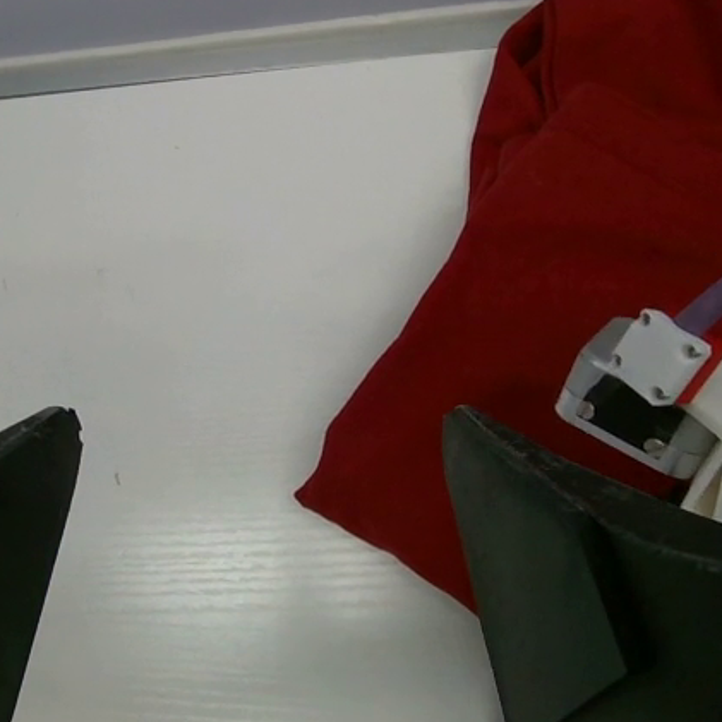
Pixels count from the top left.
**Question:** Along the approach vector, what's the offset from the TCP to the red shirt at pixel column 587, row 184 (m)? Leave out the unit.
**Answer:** 0.161

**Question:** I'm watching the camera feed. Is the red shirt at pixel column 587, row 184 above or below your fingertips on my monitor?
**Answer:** above

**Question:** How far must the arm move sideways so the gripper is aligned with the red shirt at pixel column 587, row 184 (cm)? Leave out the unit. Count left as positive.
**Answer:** -14.2

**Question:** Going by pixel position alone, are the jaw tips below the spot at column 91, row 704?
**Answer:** no

